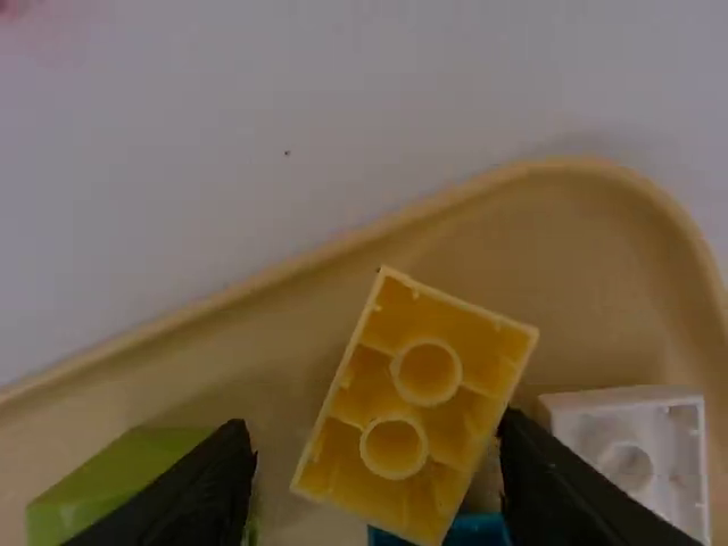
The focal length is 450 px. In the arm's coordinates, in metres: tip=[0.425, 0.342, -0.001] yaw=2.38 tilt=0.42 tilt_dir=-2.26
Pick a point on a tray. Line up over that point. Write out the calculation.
Tray: pixel (569, 171)
Spot straight below the gripper: (376, 438)
Offset right in the image ~ 0.044 m
Offset up in the image ~ 0.058 m
Image right, in the arm's axes = (cos(yaw), sin(yaw)) = (cos(2.38), sin(2.38)) = (-0.724, 0.690)
Image up, in the arm's axes = (-sin(yaw), cos(yaw)) = (-0.690, -0.724)
Move = offset right * image right + offset up * image up = 0.044 * (-0.724, 0.690) + 0.058 * (-0.690, -0.724) = (-0.072, -0.012) m
New position = tip + move = (0.425, 0.342) + (-0.072, -0.012) = (0.353, 0.330) m
Length of the move = sqrt((-0.072)**2 + (-0.012)**2) = 0.073 m
Lined up before moving (within 0.02 m)? 0.073 >= 0.02, so no
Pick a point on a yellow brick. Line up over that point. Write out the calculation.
Yellow brick: pixel (416, 403)
Spot straight below the gripper: (376, 438)
Offset right in the image ~ 0.007 m
Offset up in the image ~ 0.013 m
Image right, in the arm's axes = (cos(yaw), sin(yaw)) = (cos(2.38), sin(2.38)) = (-0.724, 0.690)
Image up, in the arm's axes = (-sin(yaw), cos(yaw)) = (-0.690, -0.724)
Move = offset right * image right + offset up * image up = 0.007 * (-0.724, 0.690) + 0.013 * (-0.690, -0.724) = (-0.014, -0.005) m
New position = tip + move = (0.425, 0.342) + (-0.014, -0.005) = (0.411, 0.337) m
Length of the move = sqrt((-0.014)**2 + (-0.005)**2) = 0.015 m
Lined up before moving (within 0.02 m)? 0.015 < 0.02, so yes
